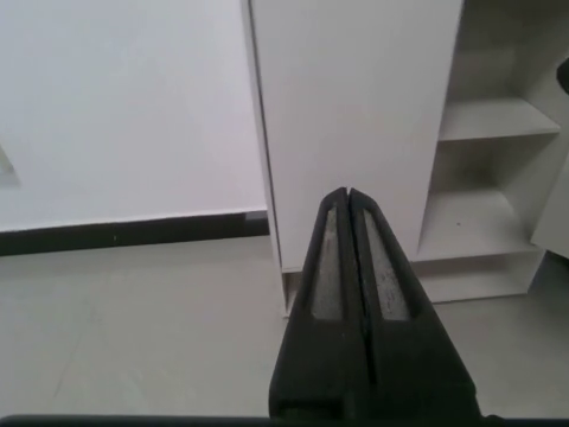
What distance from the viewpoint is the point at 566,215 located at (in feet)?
1.816

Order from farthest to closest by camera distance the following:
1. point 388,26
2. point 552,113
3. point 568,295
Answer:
point 568,295, point 552,113, point 388,26

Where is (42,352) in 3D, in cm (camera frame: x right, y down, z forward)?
(-42.3, 24.4, 70.0)

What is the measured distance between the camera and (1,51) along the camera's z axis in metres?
0.648

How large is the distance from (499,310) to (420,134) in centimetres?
42.0

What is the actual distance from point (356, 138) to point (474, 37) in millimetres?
354

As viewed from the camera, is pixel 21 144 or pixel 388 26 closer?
pixel 388 26

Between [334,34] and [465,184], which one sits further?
[465,184]

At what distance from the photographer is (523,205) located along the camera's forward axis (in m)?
0.652

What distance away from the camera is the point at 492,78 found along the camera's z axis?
26.87 inches

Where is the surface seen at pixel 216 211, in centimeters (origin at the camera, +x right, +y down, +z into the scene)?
(-14.4, -0.4, 82.9)

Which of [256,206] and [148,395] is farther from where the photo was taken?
[256,206]

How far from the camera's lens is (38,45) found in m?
0.644

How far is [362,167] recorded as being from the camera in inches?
20.09

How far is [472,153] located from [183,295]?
2.156 feet

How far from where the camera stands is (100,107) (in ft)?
2.300

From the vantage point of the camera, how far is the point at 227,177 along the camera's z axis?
785 millimetres

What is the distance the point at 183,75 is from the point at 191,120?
0.262 feet

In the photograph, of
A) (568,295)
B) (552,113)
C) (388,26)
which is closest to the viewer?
(388,26)

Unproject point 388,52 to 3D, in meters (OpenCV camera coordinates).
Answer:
(0.115, -0.179, 0.423)

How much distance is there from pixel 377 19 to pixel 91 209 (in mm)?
674

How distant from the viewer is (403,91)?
45.0 centimetres

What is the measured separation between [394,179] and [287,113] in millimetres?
177
